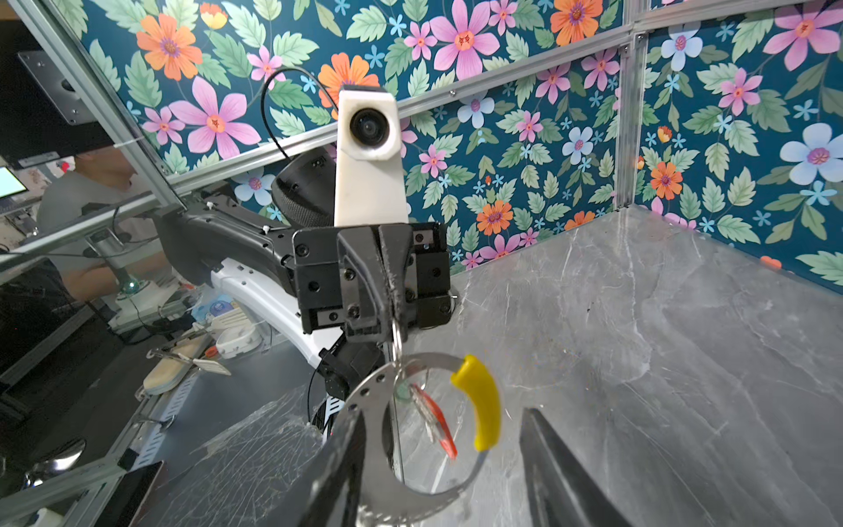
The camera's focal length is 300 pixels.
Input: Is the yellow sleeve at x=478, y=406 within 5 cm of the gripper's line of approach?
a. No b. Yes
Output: b
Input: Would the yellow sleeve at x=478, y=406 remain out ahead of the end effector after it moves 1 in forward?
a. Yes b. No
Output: b
